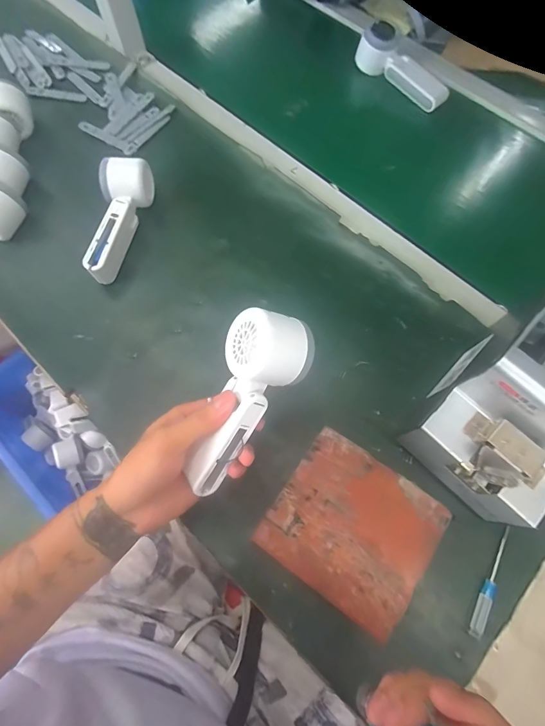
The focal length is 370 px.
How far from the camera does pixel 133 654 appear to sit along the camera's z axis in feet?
1.40

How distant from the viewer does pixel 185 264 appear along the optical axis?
1.575 feet

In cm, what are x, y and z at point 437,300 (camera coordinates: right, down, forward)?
(20.8, -7.9, 46.4)

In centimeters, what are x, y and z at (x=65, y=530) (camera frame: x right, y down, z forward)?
(-16.8, 13.6, 29.9)

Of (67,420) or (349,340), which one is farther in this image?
(67,420)

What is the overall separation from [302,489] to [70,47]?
2.583 ft

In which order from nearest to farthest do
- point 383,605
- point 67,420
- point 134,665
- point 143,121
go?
point 383,605 < point 134,665 < point 143,121 < point 67,420

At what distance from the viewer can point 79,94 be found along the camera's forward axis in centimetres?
57.3

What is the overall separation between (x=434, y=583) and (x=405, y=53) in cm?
76.3

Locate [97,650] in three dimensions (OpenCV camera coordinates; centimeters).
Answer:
(-20.2, 33.2, 42.5)

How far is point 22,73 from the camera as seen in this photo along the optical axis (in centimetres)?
58.6

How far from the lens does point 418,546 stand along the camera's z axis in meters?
0.34

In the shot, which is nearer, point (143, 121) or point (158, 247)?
point (158, 247)

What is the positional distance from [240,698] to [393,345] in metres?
0.45

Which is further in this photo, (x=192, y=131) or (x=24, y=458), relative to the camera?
(x=24, y=458)

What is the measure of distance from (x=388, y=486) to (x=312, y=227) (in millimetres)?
335

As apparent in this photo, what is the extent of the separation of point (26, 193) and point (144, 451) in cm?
44.3

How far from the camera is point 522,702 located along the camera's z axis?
13.03 inches

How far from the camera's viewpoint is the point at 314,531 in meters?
0.34

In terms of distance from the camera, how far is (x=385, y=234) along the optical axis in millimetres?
499

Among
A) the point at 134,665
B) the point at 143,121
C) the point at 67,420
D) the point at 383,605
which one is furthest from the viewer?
the point at 67,420

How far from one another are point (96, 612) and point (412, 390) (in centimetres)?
47.5

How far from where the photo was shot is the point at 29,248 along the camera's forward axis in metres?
0.50
